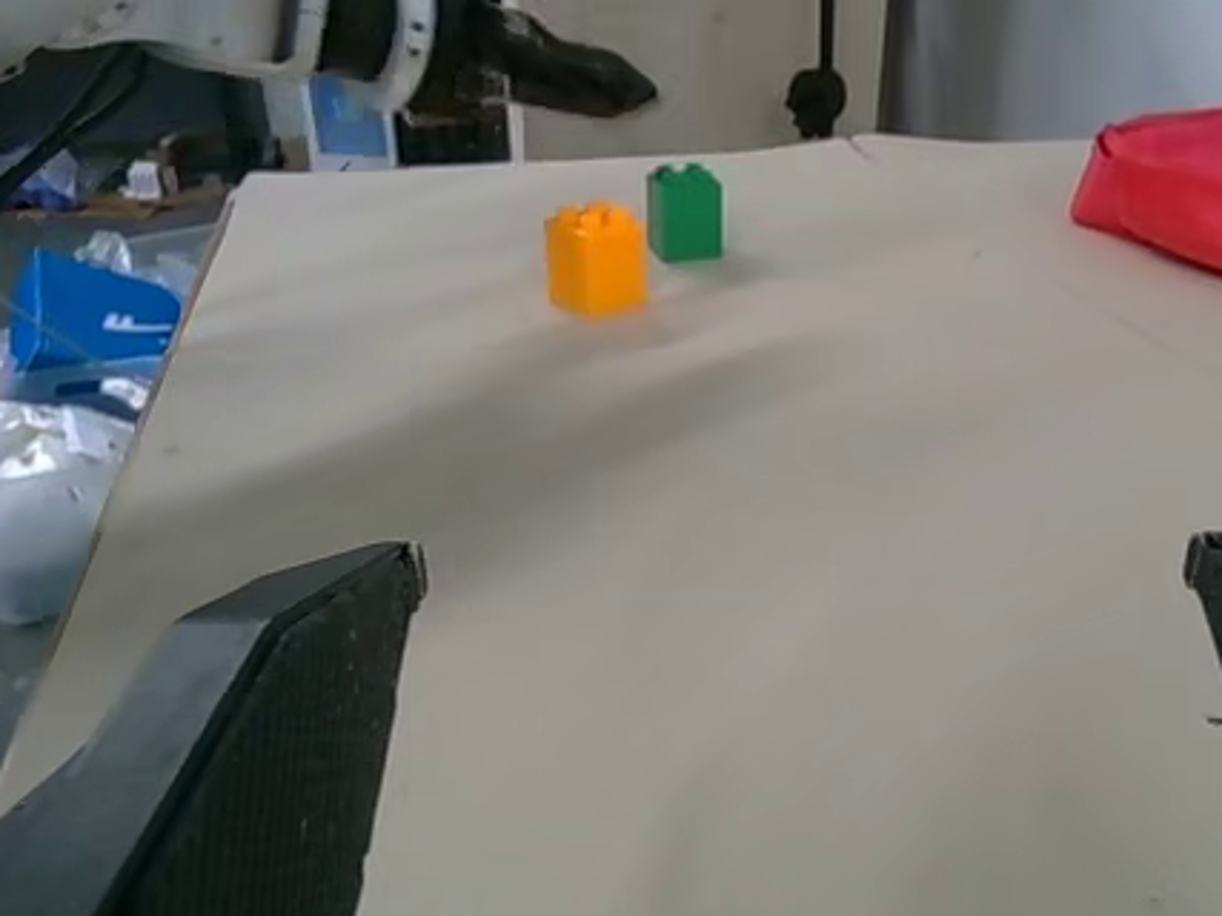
> Tell me how wide the green cube at <682, 193> is. Roughly is fine.
The physical width of the green cube at <682, 193> comes out to 0.03m.
> Jaw opening for the yellow-orange cube at <593, 244>? Roughly is fine.
The real-world width of the yellow-orange cube at <593, 244> is close to 0.04m.
